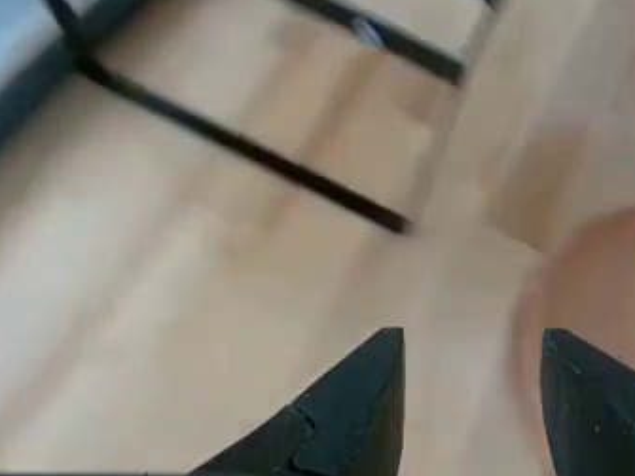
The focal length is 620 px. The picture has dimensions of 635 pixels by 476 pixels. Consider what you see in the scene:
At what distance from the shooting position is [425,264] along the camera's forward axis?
33.1cm

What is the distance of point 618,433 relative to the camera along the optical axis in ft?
0.222

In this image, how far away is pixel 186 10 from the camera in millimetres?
401

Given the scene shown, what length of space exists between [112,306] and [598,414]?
276 mm

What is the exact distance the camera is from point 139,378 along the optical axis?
11.84 inches

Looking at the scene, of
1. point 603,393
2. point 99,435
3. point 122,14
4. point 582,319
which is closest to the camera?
point 603,393

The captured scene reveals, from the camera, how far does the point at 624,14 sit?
42.6cm

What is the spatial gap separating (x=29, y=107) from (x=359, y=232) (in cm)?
18.5

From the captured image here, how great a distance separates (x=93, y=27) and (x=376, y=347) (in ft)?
1.092

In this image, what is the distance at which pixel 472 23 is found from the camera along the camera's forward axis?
41.1cm

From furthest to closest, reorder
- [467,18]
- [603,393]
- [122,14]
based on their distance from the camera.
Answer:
[467,18] > [122,14] > [603,393]

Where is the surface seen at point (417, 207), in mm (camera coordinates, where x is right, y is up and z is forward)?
(58, 17, 347)

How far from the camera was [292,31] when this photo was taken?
1.308 feet

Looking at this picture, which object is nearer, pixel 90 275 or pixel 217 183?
pixel 90 275

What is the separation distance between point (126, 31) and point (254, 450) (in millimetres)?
371

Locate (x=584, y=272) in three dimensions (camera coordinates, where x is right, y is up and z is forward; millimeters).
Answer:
(153, -19, 331)

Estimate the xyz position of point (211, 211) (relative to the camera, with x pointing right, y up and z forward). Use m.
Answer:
(-0.054, 0.014, 0.341)

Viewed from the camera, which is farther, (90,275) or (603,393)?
(90,275)

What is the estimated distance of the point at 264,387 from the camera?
30.0 cm

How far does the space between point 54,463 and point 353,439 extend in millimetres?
258

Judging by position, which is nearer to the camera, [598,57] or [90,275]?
[90,275]

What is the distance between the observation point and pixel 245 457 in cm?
6.4

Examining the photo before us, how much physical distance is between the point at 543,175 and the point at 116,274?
9.60 inches
